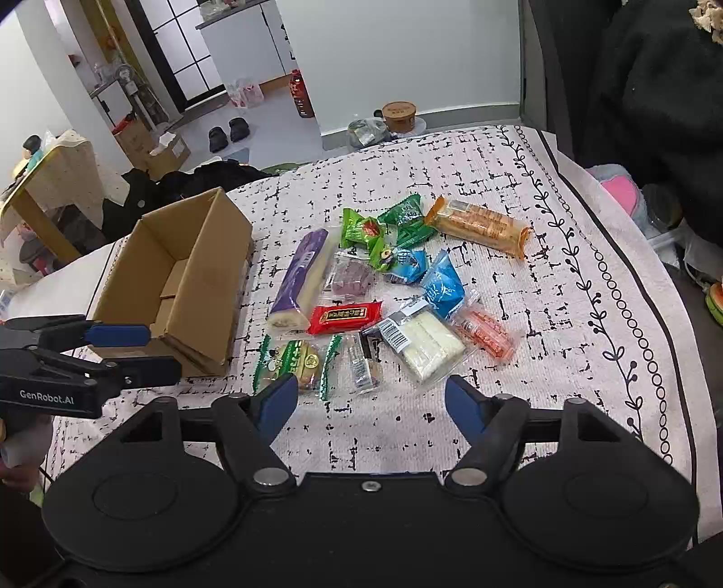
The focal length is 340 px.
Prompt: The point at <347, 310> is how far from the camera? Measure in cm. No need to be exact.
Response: 31

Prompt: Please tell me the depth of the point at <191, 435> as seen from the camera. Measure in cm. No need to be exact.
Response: 8

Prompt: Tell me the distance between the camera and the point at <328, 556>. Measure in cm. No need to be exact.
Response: 4

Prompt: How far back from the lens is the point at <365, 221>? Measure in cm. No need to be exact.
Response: 35

